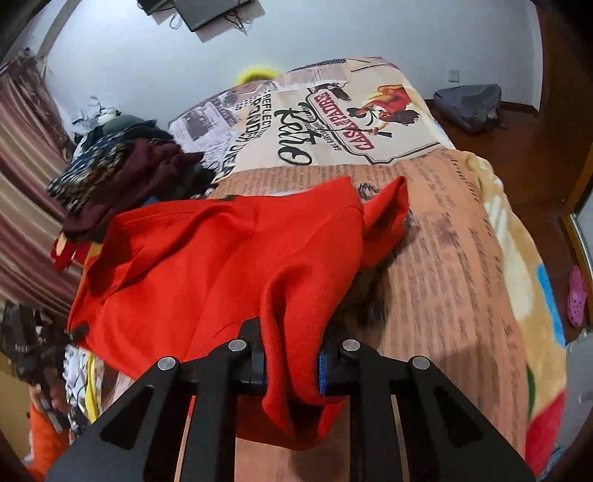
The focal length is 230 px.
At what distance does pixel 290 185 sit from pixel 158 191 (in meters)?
0.22

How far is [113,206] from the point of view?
296 mm

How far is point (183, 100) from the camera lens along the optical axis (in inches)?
47.67

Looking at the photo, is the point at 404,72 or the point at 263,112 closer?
the point at 263,112

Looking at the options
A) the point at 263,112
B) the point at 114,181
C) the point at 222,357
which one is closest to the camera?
the point at 222,357

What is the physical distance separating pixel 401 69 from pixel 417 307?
1.48 meters

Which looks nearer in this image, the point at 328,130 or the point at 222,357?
the point at 222,357

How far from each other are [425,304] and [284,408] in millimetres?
127

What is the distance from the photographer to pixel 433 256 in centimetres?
16.1

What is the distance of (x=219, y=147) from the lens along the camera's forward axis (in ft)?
1.76

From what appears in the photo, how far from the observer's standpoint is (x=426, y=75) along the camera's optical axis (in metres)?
0.92

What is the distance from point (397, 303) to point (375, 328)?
0.03 m

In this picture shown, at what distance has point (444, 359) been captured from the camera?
108mm

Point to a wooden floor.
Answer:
(519, 148)

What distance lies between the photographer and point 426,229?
0.18 metres

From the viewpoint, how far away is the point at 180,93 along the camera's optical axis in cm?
116.4

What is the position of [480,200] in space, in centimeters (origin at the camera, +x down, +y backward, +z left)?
(-5.1, -18.5, -21.6)

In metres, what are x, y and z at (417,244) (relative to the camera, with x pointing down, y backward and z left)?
(-0.001, -0.176, -0.112)
